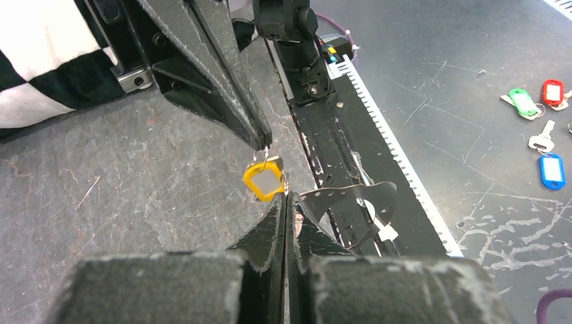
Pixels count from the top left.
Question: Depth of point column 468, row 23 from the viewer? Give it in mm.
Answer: The depth is 504 millimeters.

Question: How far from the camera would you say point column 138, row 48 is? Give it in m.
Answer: I'd say 0.18 meters.

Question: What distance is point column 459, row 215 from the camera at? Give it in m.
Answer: 0.36 meters, roughly.

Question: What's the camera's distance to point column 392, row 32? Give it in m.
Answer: About 0.54 meters.

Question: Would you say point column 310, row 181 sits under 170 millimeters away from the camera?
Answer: no

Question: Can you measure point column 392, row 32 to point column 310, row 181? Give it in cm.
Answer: Around 33 centimeters.

